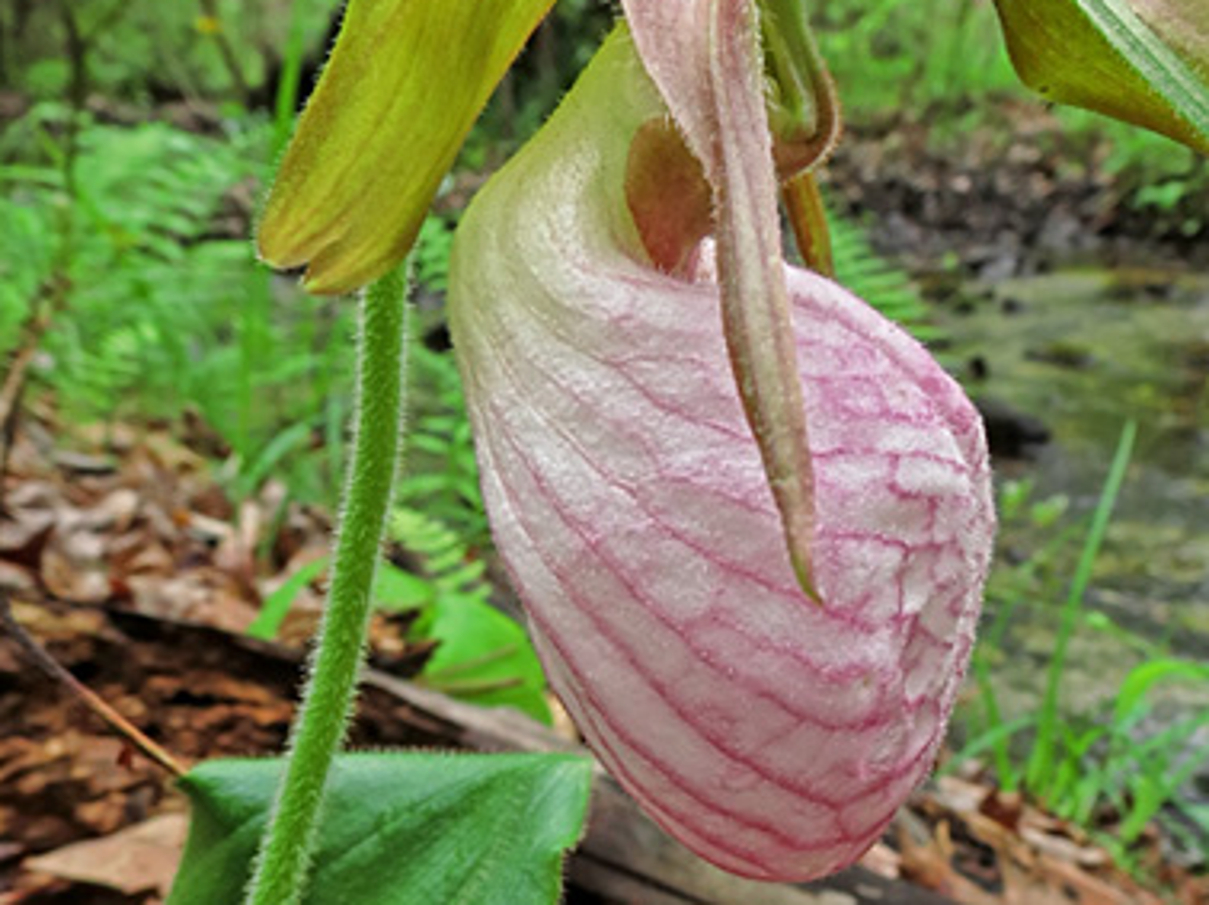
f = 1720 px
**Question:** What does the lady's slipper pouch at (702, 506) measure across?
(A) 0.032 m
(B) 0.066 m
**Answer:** A

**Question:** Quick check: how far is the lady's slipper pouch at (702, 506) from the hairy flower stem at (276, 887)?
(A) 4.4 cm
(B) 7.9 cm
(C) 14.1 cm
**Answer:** A

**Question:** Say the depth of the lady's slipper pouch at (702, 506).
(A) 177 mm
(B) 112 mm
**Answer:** B

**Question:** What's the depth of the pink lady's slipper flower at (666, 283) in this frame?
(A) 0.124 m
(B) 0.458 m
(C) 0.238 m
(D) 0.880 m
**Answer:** A

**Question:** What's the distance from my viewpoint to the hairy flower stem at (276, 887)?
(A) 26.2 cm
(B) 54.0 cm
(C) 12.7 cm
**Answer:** C

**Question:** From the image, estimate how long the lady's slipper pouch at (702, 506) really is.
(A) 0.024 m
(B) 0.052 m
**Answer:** B

